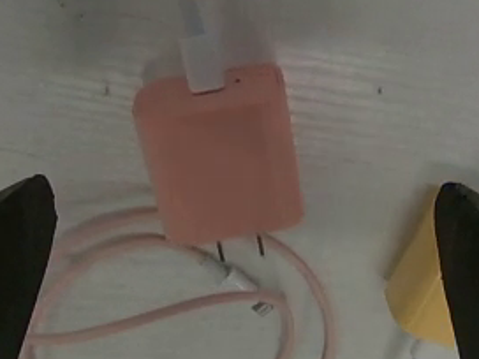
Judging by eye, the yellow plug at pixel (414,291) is 22 centimeters from the camera.
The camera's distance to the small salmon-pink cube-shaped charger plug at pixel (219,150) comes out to 18 centimeters.
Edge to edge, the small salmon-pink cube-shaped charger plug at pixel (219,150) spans 4 centimeters.
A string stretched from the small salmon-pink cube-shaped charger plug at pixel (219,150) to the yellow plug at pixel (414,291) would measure 8 centimeters.
